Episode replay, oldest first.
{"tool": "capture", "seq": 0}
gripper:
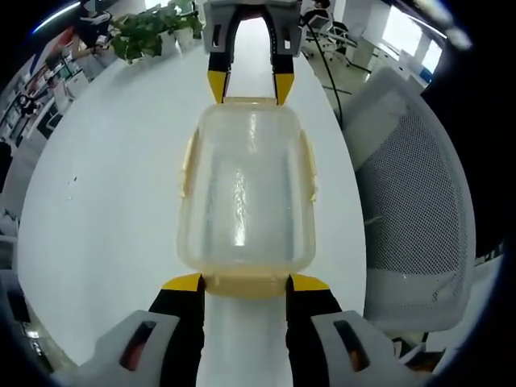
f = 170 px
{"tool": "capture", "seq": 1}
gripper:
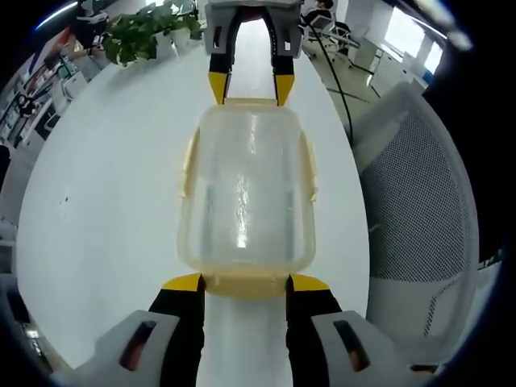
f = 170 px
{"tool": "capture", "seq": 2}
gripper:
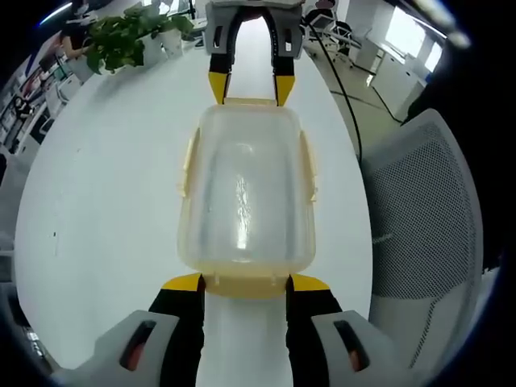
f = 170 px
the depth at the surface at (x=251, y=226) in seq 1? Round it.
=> Around 18 cm
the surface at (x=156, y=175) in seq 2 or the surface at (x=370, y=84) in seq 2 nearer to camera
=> The surface at (x=156, y=175) in seq 2
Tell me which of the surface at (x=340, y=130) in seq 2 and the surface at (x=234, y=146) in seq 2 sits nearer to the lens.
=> The surface at (x=234, y=146) in seq 2
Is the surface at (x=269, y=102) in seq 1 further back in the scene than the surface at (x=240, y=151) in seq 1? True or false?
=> False
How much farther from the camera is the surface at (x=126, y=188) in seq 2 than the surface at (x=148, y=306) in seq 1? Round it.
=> 5 cm
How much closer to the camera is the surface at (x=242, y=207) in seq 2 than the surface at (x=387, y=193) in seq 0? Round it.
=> 4 cm
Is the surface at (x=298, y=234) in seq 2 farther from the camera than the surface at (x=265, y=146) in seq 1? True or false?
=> False
